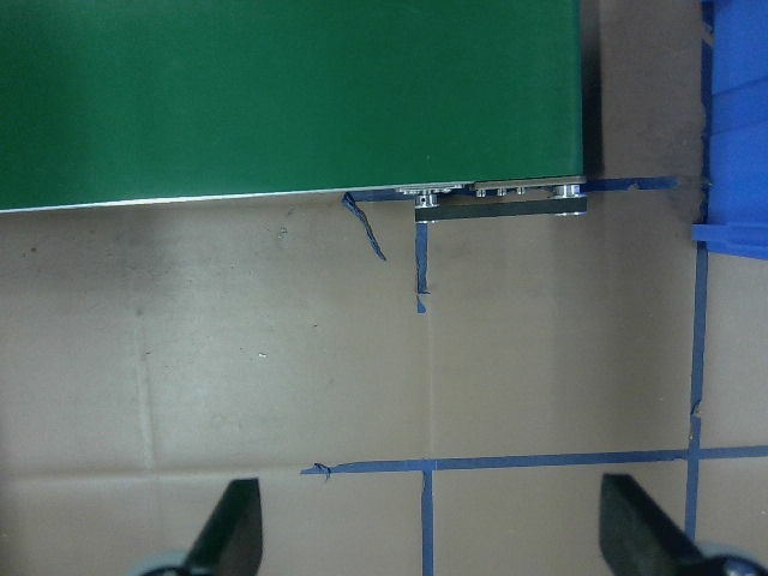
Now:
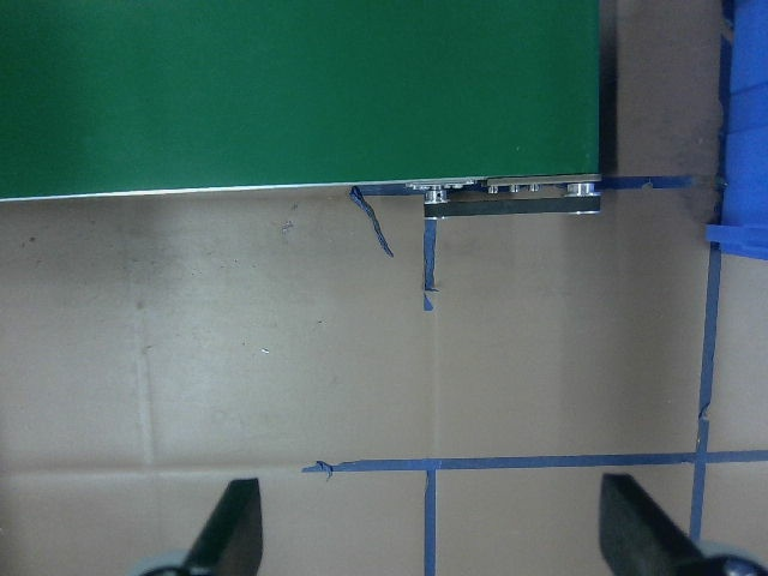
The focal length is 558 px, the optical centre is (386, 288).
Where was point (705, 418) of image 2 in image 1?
[696, 415]
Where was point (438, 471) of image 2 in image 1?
[435, 471]
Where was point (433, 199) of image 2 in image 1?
[423, 204]
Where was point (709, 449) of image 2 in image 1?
[702, 446]
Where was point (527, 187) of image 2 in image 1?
[514, 190]
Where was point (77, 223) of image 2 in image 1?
[77, 233]
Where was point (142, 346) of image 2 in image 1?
[141, 352]
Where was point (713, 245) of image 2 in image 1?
[700, 244]
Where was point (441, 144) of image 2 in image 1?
[429, 149]
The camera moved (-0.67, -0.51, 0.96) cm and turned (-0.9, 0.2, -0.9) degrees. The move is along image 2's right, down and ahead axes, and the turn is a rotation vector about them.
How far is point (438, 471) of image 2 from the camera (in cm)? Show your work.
In image 1: (435, 471)
Lens distortion: small
Corrected for the turn = (435, 471) rotated by (0.9, -0.2, 0.9) degrees = (430, 462)
Disparity in y = 462 − 471 = -9 px, too small to triangulate
Depth by eye ≈ 49.4 cm
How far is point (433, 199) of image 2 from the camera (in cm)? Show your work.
In image 1: (423, 204)
Lens distortion: small
Corrected for the turn = (423, 204) rotated by (0.9, -0.2, 0.9) degrees = (423, 196)
Disparity in x = 423 − 433 = -10 px
Pixels from centre = 423 − 386 = 37 px
Depth = (focal length × move right − pixels from centre × move ahead) ÷ disparity = (558 × (-0.67) − 37 × 0.96) ÷ (-10) = (-373.86 − 35.52) ÷ (-10) = -409.38 ÷ (-10) = 40.9 cm
